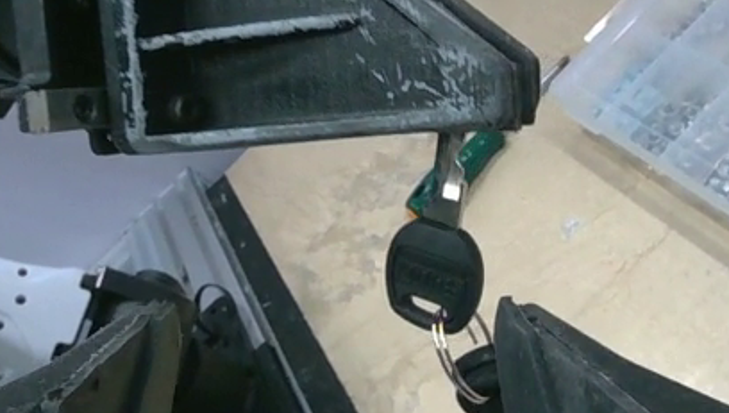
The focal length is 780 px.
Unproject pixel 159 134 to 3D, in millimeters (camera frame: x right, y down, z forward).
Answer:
(-45, -16, 169)

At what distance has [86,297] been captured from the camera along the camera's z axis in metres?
0.468

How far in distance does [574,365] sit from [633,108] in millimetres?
384

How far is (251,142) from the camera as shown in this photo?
16.1cm

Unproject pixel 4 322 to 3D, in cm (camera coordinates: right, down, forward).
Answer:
(-20.8, 6.7, 44.7)

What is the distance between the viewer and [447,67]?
14.6cm

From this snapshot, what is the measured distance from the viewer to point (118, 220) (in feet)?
2.609

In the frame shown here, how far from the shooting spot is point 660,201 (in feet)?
1.501

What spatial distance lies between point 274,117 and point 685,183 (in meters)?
0.310

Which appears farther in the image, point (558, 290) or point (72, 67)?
point (558, 290)

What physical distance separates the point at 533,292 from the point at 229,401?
220 millimetres

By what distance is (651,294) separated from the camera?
432mm

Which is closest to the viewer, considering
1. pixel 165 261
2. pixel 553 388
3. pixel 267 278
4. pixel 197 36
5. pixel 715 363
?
pixel 553 388

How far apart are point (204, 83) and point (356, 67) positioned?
0.038 m

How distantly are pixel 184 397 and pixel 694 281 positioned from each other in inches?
12.62

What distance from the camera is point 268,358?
0.575 m

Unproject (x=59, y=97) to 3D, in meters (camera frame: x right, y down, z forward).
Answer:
(-0.064, -0.023, 0.161)

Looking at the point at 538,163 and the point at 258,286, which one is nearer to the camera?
the point at 538,163

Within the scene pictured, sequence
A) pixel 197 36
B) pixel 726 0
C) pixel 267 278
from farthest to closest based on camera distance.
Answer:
1. pixel 267 278
2. pixel 726 0
3. pixel 197 36

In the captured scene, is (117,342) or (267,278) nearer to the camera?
(117,342)

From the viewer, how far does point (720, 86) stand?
1.402 feet

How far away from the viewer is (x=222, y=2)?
0.549 ft

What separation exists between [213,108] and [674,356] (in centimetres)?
32.0
